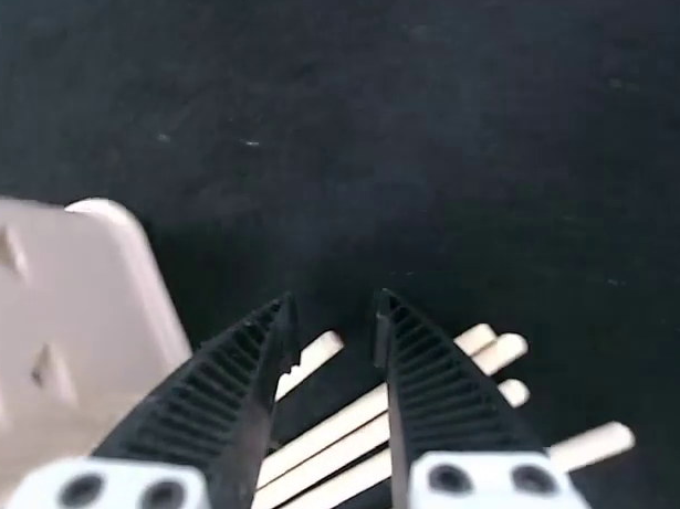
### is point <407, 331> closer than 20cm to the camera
yes

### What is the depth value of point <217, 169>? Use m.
About 0.140m from the camera.

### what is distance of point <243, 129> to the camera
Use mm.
It's about 138mm away.

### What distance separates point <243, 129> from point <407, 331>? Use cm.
About 7.1cm.

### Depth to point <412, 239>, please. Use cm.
The depth is 12.8cm.

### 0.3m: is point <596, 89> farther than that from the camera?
no

